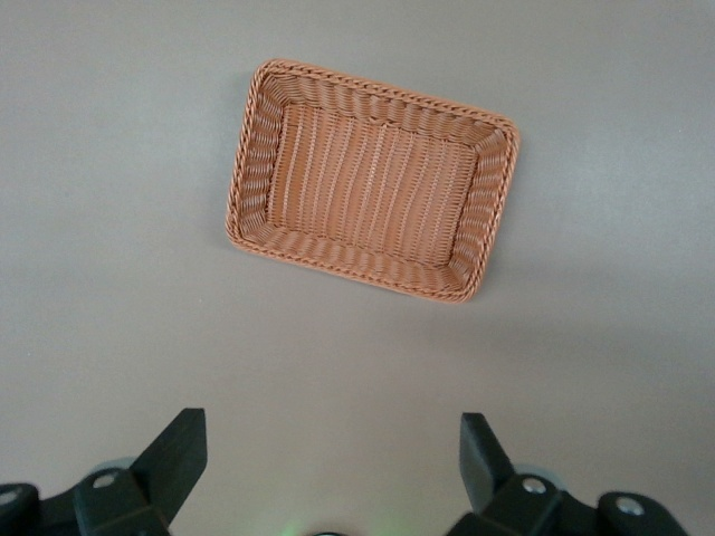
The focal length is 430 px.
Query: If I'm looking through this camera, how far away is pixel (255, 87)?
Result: The depth is 53.8 cm.
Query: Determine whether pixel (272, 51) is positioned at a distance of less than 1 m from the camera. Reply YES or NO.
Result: YES
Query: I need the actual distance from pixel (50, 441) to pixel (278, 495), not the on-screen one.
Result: That's roughly 38.5 cm.
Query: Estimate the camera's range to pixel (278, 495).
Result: The depth is 70.5 cm.
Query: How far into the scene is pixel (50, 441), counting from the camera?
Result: Depth: 70.5 cm.
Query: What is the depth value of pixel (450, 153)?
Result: Somewhere near 59.7 cm.
